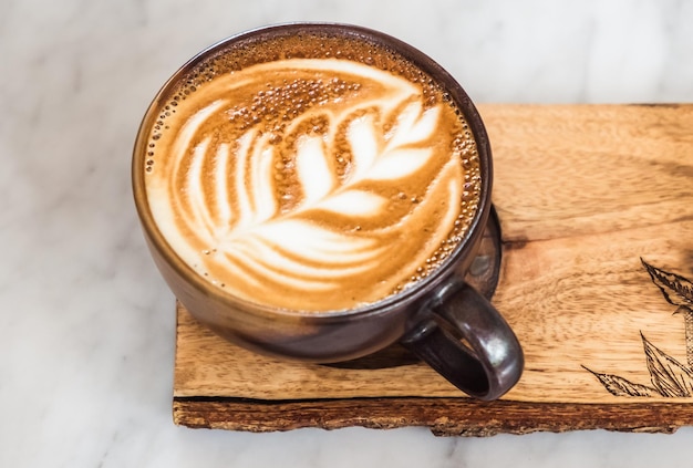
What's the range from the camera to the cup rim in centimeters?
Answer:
about 38.2 cm
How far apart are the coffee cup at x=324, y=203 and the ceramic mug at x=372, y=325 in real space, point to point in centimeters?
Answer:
about 4.4 cm
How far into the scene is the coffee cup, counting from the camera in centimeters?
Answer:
about 40.8 cm
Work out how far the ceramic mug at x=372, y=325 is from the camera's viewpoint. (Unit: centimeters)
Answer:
about 38.6 cm
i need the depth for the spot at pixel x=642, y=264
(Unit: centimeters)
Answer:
about 44.9 cm
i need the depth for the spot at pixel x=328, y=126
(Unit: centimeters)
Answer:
about 42.4 cm
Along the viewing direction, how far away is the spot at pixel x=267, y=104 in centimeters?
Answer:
about 42.7 cm
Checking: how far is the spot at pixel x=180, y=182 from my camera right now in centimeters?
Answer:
about 40.9 cm
